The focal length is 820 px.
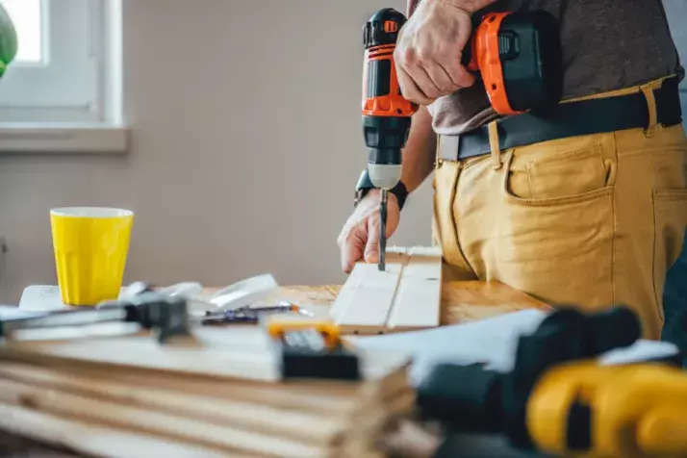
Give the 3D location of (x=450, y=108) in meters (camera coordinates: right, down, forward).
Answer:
(0.16, -0.18, 1.22)

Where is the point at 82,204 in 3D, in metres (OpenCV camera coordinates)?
(-0.61, -0.06, 1.92)

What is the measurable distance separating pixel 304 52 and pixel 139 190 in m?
0.51

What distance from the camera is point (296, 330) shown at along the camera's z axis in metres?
0.54

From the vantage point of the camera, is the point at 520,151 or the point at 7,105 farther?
the point at 7,105

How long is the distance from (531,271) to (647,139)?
0.22m

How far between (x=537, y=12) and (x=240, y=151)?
1.08 meters

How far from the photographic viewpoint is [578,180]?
1.04m

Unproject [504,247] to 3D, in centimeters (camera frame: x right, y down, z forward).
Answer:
(22, 3, 112)

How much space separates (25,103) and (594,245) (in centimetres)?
153

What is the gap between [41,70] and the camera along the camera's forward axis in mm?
2062

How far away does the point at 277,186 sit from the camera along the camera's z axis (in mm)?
1978

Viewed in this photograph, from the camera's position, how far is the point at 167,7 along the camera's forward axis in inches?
74.3

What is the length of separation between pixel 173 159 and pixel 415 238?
24.3 inches

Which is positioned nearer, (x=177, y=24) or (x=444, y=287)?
(x=444, y=287)

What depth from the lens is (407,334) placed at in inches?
28.8

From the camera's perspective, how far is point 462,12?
41.8 inches

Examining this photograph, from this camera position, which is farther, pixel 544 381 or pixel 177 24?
pixel 177 24

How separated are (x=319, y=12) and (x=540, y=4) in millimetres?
968

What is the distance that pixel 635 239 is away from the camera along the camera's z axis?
1.06 m

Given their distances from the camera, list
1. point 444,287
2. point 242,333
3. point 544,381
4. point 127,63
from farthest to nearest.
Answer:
1. point 127,63
2. point 444,287
3. point 242,333
4. point 544,381

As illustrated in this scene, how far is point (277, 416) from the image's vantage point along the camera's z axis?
426 millimetres

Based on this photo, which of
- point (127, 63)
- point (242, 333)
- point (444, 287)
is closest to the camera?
point (242, 333)
